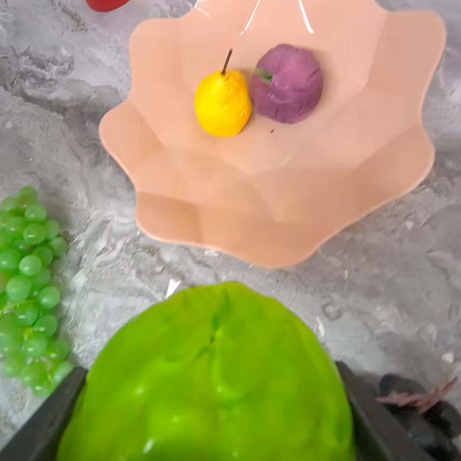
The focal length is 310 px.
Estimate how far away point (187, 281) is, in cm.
27.5
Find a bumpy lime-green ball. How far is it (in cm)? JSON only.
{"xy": [213, 393], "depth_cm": 6.8}
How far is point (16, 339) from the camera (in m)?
0.273
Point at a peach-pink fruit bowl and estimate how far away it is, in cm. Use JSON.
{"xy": [278, 202], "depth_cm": 25.1}
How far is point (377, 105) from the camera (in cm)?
23.4
